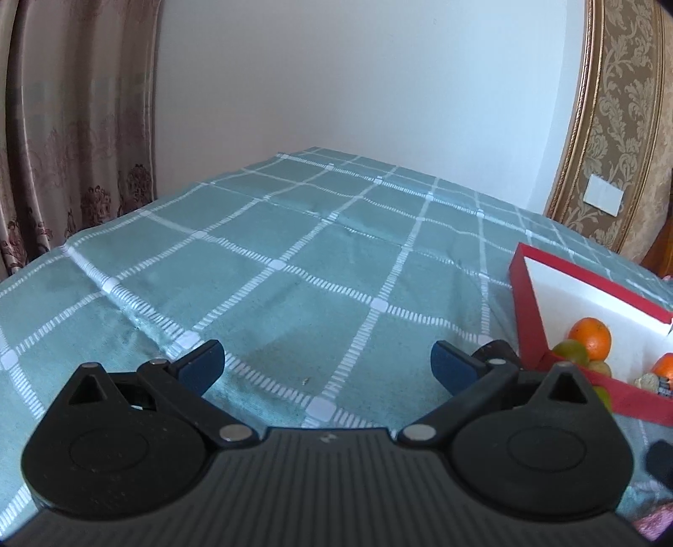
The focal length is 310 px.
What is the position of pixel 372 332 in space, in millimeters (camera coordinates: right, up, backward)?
(29, -43, -200)

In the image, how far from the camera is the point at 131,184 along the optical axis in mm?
818

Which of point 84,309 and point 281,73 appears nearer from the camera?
point 84,309

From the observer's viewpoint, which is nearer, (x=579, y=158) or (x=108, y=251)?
(x=108, y=251)

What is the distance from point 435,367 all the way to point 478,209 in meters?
0.404

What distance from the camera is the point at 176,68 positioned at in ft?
2.278

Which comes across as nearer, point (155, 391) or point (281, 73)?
point (155, 391)

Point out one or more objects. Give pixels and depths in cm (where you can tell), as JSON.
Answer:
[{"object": "checked cloth", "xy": [295, 261], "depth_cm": 25.6}, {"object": "orange", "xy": [591, 337], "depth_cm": 17.0}, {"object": "curtain", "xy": [72, 126]}]

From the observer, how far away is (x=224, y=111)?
758 mm

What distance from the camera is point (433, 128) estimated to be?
723 millimetres

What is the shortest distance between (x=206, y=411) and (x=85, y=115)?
86.7 cm

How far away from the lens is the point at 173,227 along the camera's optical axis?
27.5 centimetres

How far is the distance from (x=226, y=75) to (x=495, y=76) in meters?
0.719

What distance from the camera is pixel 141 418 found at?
2.27 inches

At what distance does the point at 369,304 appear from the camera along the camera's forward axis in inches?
8.82

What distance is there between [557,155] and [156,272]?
2.968 feet

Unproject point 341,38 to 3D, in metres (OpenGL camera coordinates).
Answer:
(0.036, 0.571, -0.638)

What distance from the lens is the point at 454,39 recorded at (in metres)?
0.594
